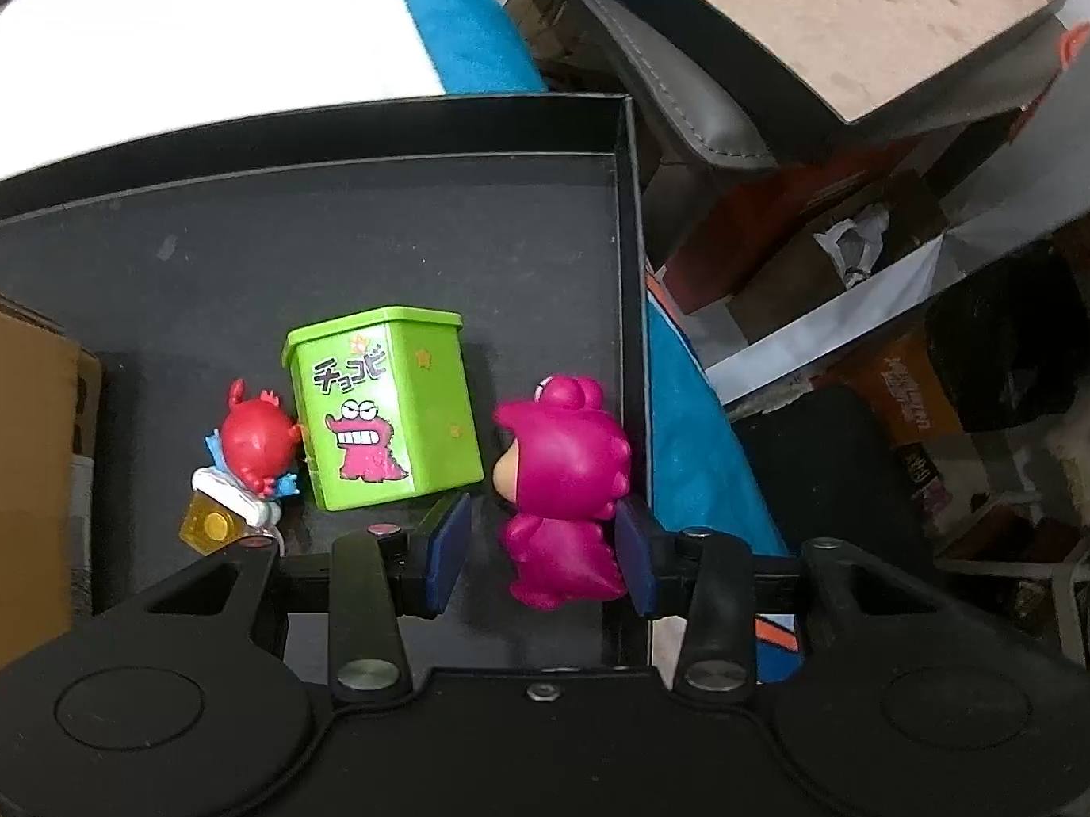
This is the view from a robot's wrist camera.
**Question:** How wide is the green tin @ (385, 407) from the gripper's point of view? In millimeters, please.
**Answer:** Something like 49 millimeters.

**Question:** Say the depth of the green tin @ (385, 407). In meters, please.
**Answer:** I'd say 0.154 meters.

